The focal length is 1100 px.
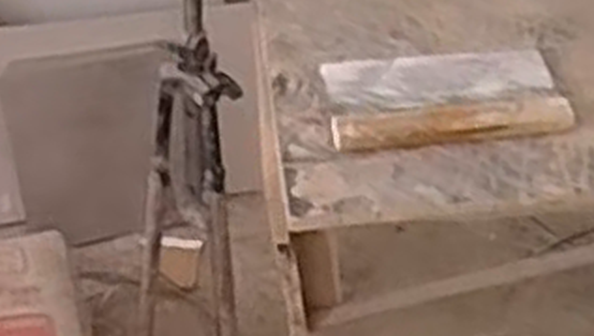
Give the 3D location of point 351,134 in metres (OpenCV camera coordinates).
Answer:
(0.044, -0.027, 0.891)

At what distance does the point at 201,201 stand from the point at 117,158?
2.271 ft

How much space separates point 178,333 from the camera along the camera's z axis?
1797 mm

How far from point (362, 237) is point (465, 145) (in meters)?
0.98

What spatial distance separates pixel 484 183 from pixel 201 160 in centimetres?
37.7

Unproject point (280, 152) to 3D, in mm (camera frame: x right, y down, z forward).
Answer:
(-14, -12, 897)

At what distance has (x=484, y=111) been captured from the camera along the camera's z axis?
91.3 centimetres

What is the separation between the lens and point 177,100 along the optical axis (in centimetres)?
109.9

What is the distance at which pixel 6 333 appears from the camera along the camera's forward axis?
4.821 ft

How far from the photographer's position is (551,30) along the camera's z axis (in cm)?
100.5

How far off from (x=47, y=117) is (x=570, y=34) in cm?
103.8

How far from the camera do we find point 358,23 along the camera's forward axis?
1.00 metres

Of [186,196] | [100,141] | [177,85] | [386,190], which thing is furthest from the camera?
[100,141]

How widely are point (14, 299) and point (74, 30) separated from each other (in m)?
0.55

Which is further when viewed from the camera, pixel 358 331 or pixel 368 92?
pixel 358 331

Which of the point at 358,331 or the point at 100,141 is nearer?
the point at 358,331

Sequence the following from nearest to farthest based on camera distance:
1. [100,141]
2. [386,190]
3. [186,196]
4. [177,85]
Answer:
[386,190] → [177,85] → [186,196] → [100,141]

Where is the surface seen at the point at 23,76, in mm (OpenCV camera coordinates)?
(-442, -149, 1790)

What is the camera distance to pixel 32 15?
1.84 meters

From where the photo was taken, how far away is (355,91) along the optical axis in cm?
93.3

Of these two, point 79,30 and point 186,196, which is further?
point 79,30

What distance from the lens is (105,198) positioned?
73.88 inches

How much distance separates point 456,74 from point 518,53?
2.73 inches
